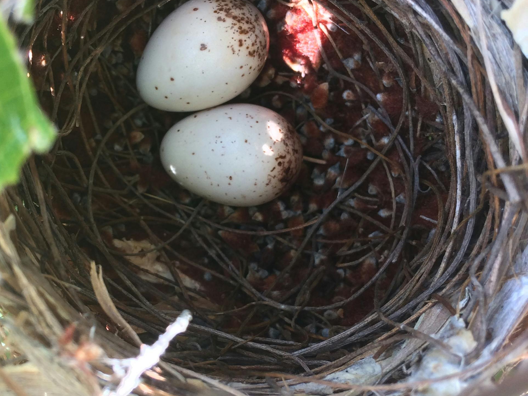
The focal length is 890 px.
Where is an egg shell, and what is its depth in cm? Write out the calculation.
Pixel: (232, 155)
Edge pixels: (160, 151), (300, 156)
Apparent size = sqrt((300 - 160)^2 + (156 - 151)^2) = 140 px
Actual size: about 1.8 cm
Depth = focal length * actual size / apparent size = 890 * 1.8 / 140 = 11.4 cm
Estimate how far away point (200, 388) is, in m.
0.092
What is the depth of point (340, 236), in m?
0.121
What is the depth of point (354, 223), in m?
0.120
